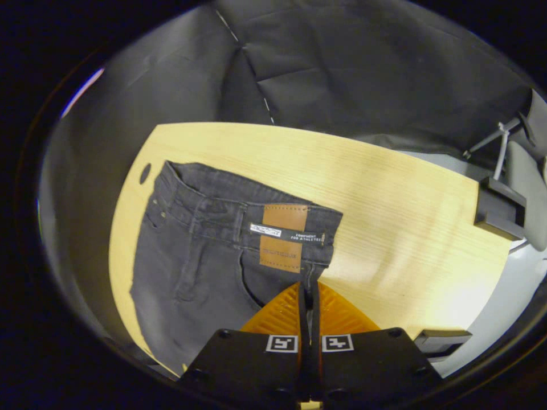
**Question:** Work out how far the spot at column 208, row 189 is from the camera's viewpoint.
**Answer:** 21.4 cm.

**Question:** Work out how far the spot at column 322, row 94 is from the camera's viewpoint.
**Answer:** 61.4 cm.

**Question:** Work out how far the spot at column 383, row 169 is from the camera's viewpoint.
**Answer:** 14.8 cm.

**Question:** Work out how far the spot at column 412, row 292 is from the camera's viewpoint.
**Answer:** 10.6 cm.

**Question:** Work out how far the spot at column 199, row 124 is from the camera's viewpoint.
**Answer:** 31.4 cm.

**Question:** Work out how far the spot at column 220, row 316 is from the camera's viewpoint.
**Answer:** 16.2 cm.

